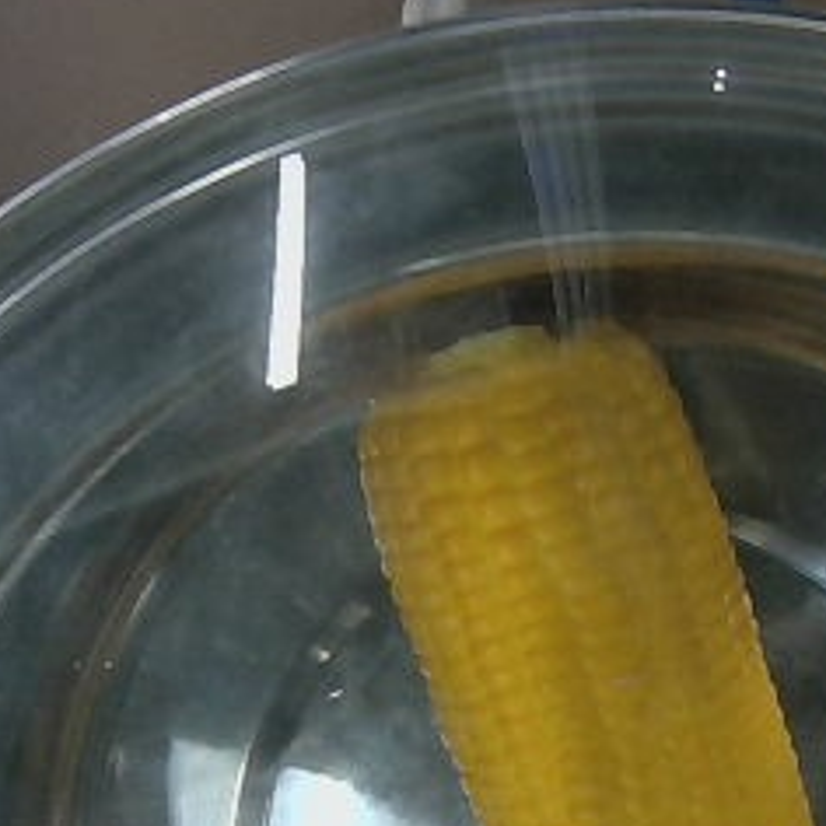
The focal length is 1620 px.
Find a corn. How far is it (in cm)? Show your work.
Position in the image: (579, 628)
Endpoints: (429, 683), (747, 585)
Apparent size = sqrt((747 - 429)^2 + (683 - 585)^2) = 333 px
Real size: about 5.0 cm
Depth = focal length * real size / apparent size = 1620 * 5.0 / 333 = 24.3 cm
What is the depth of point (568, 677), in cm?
23.2
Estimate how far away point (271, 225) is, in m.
0.195
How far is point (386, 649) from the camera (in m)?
0.290
